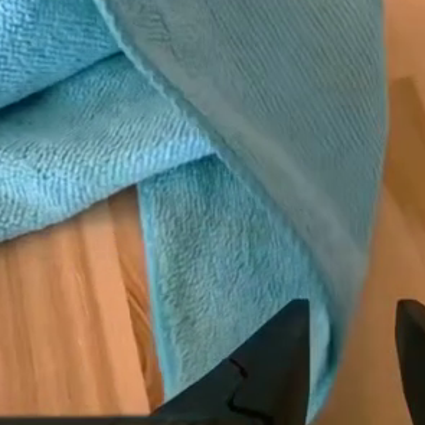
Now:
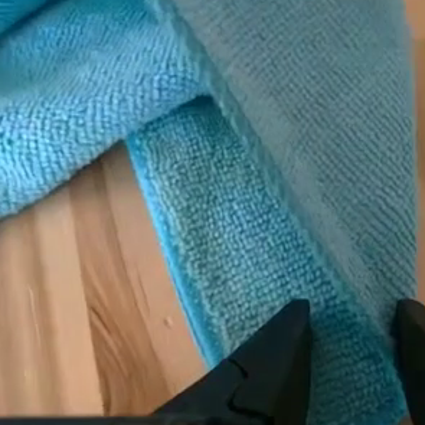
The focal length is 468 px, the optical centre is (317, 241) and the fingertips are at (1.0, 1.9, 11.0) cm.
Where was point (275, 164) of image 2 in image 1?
[276, 202]
